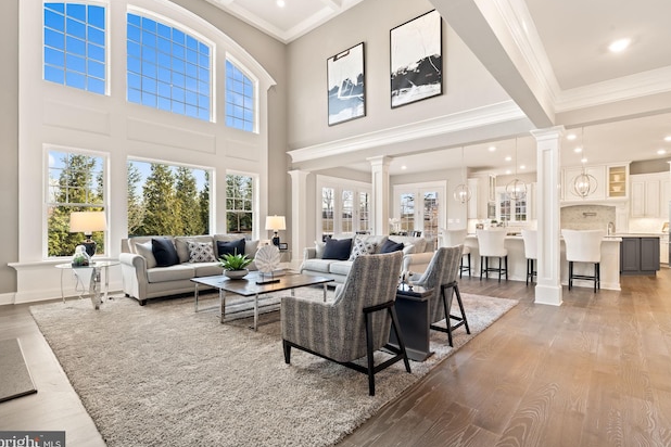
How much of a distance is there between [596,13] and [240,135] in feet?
19.5

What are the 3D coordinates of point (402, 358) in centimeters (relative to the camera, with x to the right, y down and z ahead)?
(50, 100, 246)

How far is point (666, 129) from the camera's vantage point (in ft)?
20.2

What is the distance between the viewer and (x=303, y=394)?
2.10 m

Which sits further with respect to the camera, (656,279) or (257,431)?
(656,279)

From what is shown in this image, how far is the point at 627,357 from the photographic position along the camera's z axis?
2726 mm

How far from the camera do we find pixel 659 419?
1.86 meters

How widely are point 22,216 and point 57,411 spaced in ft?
12.9

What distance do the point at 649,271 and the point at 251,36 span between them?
10.1 m

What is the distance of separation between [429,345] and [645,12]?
343 cm

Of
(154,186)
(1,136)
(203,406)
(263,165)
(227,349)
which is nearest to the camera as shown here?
(203,406)

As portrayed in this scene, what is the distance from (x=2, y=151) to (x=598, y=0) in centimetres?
684

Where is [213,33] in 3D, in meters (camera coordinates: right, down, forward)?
(-2.42, -3.78, 6.61)

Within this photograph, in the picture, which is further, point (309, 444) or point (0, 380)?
point (0, 380)

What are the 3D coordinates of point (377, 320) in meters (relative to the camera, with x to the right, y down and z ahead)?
(0.29, 0.67, 2.29)

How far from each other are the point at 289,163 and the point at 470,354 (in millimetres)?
6084

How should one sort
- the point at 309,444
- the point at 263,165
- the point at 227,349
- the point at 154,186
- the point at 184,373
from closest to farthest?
the point at 309,444 < the point at 184,373 < the point at 227,349 < the point at 154,186 < the point at 263,165

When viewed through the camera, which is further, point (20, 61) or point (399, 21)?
point (399, 21)

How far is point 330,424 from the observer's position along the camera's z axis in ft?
5.83

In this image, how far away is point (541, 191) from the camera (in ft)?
15.3

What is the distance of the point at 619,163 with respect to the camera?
8.84m

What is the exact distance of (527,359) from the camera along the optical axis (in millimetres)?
2685

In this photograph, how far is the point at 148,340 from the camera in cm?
311
